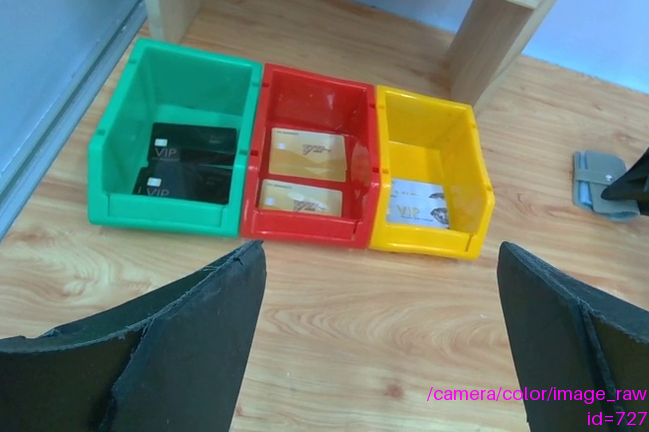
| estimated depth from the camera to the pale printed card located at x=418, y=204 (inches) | 19.4 |
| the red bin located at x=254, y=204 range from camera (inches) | 15.0 |
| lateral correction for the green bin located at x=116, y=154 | left |
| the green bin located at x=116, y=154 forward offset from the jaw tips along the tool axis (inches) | 7.2 |
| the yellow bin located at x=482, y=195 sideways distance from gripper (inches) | 4.0 to the right |
